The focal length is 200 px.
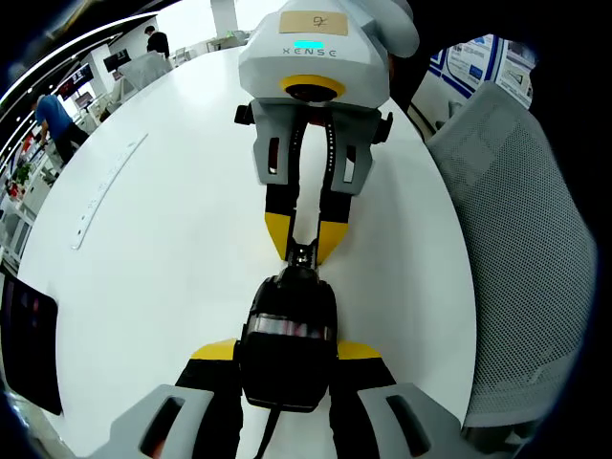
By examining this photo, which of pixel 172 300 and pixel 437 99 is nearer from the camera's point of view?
pixel 172 300

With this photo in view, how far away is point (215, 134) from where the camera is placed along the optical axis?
292 millimetres

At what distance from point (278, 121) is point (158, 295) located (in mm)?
194

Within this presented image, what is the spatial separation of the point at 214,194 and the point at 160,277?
0.116 m

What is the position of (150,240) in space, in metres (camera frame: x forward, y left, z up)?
(0.200, 0.173, 0.004)

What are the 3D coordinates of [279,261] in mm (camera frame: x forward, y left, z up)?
(187, 14, -16)

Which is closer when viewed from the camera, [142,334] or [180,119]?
[142,334]

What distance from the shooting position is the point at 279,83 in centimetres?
6.9

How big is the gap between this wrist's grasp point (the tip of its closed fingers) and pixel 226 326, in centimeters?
7.8

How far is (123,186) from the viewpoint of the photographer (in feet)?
0.820

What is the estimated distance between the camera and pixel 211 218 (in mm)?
211

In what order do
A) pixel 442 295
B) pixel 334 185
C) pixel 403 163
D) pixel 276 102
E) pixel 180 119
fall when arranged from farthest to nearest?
1. pixel 180 119
2. pixel 403 163
3. pixel 442 295
4. pixel 334 185
5. pixel 276 102

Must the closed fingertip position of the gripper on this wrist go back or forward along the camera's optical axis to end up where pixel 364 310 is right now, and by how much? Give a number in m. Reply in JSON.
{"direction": "forward", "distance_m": 0.050}

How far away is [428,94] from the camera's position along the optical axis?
1445 millimetres

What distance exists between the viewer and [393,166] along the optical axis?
24.9 cm

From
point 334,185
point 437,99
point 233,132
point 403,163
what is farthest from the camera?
point 437,99

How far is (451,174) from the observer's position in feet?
0.796

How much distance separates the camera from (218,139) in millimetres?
284

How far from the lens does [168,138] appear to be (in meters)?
0.304

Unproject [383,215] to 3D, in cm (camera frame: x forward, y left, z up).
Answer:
(21.1, -10.0, 3.2)

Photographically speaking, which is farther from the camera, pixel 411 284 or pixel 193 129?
pixel 193 129

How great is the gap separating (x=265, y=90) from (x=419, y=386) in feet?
0.825

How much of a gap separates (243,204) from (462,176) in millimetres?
322

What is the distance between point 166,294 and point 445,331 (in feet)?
0.933

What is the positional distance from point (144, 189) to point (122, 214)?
52 mm

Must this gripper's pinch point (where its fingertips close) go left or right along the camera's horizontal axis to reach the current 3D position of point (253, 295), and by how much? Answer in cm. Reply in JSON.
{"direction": "left", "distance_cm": 3.9}

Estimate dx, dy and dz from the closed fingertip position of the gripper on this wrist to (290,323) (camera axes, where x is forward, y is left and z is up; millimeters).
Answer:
(-37, 5, 26)
